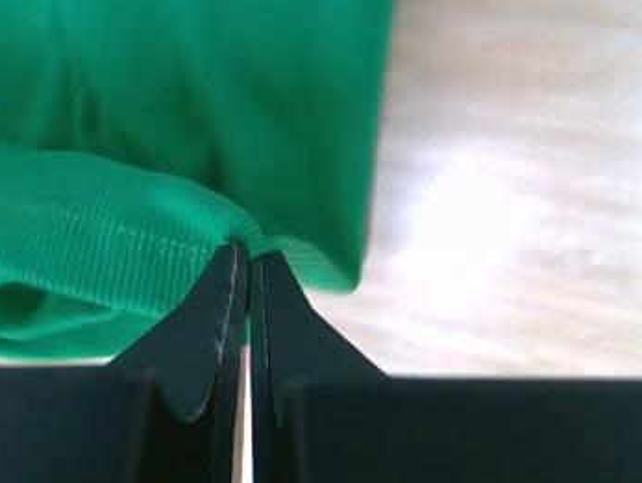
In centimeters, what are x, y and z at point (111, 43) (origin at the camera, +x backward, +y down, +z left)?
(-22.3, -6.3, 6.7)

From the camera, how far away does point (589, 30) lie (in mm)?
196

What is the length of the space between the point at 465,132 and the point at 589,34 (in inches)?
1.69

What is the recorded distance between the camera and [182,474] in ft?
0.17

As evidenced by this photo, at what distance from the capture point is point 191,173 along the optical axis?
229mm

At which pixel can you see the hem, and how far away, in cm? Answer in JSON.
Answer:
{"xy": [245, 235], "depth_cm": 14.7}

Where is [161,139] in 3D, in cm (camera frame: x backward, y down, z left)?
(-22.7, -3.3, 5.1)

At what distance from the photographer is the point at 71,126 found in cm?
23.7

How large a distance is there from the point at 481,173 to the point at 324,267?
0.06 metres

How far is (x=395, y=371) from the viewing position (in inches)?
10.26

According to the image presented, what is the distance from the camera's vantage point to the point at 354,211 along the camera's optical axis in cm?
23.4

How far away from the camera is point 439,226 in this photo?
0.763 feet

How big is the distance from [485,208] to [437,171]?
0.02 metres

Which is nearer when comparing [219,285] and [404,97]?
[219,285]

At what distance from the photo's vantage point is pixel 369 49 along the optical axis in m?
0.21

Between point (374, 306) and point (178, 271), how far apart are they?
112mm

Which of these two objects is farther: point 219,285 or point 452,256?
point 452,256

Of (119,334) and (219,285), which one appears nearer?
(219,285)
